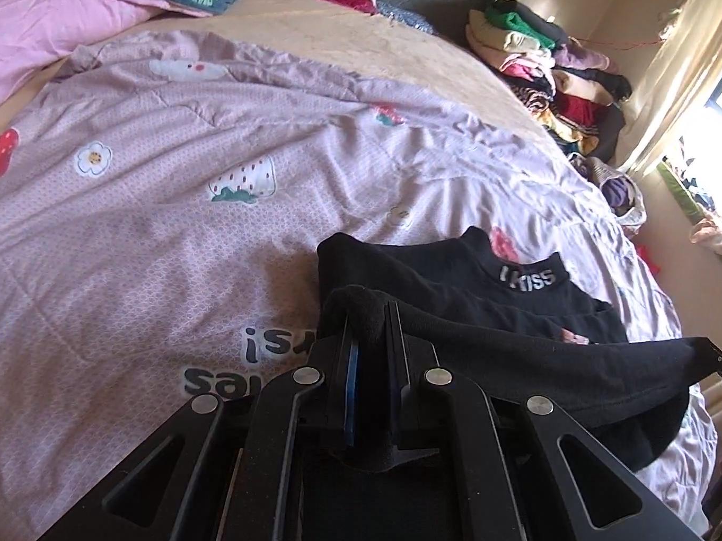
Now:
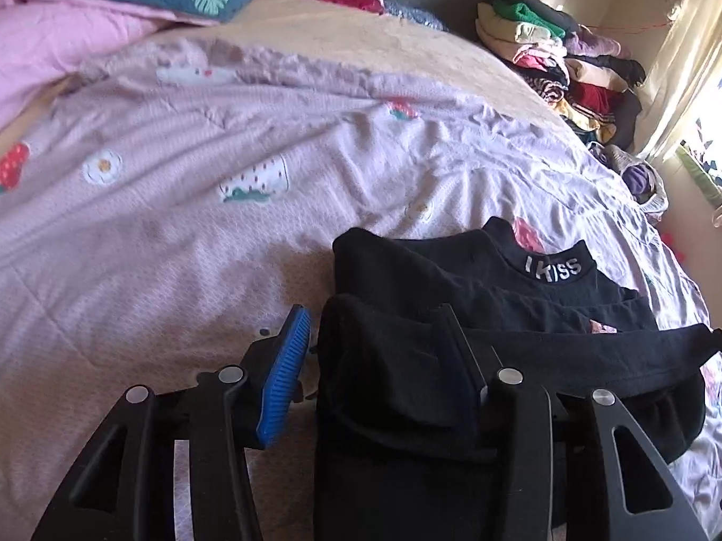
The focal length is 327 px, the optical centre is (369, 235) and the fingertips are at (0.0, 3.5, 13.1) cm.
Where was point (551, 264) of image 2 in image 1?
[526, 274]
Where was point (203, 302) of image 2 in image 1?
[191, 300]
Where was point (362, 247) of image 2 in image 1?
[345, 251]
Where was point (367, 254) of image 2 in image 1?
[349, 258]
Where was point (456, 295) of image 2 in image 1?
[431, 300]
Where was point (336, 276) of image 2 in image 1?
[320, 278]
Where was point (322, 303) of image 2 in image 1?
[305, 305]
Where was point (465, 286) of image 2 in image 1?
[440, 293]
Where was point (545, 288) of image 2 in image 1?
[518, 297]
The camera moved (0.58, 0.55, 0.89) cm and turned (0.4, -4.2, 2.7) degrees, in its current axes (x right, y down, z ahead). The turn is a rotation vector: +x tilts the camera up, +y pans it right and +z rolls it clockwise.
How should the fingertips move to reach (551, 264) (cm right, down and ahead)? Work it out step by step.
Same point in image 1: (526, 274)
Lens distortion: too large to triangulate
Depth by eye ≈ 29.9 cm
Right of the camera ≈ 18.7 cm
Down from the camera ≈ 3.0 cm
Offset = (right, down, depth) − fingertips = (18.7, 3.0, 29.9) − (0.0, 3.5, 13.1) = (18.7, -0.5, 16.8) cm
Between the fingers? no
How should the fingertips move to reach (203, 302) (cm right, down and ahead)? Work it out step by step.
Same point in image 1: (191, 300)
Lens distortion: too large to triangulate
Depth by eye ≈ 17.6 cm
Right of the camera ≈ -10.0 cm
Down from the camera ≈ 4.1 cm
Offset = (right, down, depth) − fingertips = (-10.0, 4.1, 17.6) − (0.0, 3.5, 13.1) = (-10.0, 0.6, 4.5) cm
Between the fingers? no
